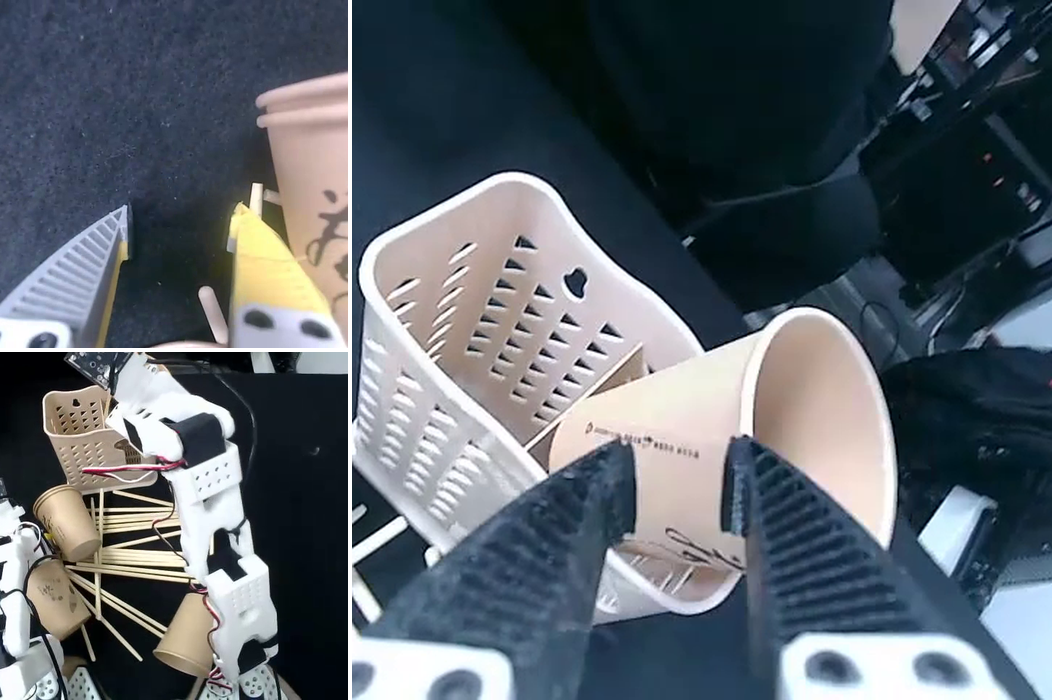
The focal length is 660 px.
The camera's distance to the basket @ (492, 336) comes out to 36.4 cm.
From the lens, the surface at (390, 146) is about 40.6 cm away.
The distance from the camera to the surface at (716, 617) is 38.8 cm.
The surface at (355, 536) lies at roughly 31.4 cm from the camera.
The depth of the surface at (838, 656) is 7.8 cm.
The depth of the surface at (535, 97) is 47.5 cm.
